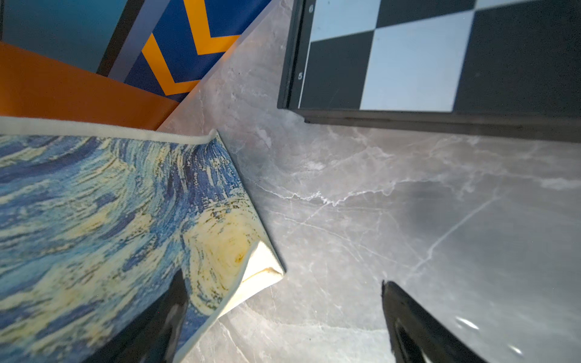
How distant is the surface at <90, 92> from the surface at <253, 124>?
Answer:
22 cm or so.
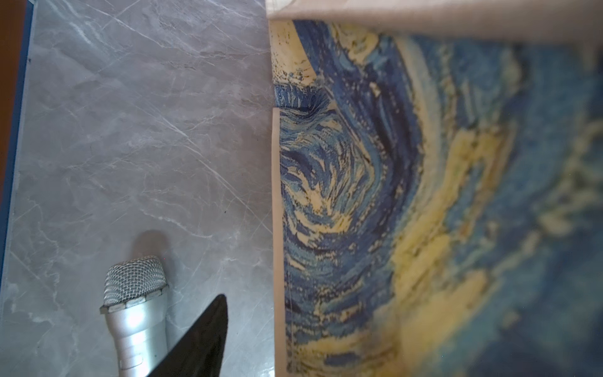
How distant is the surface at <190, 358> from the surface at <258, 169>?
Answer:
20 cm or so.
